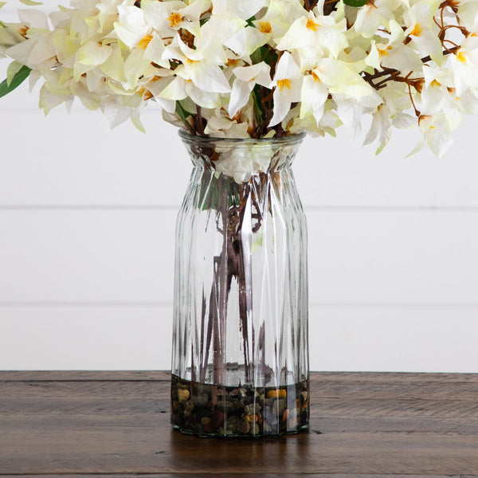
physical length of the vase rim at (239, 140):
9.3 centimeters.
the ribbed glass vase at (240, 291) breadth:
10.3 centimeters.
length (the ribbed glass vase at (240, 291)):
23.4 centimeters.
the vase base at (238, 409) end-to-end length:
11.0 centimeters.
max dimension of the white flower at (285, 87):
5.0 centimeters.
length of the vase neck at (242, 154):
8.2 centimeters.
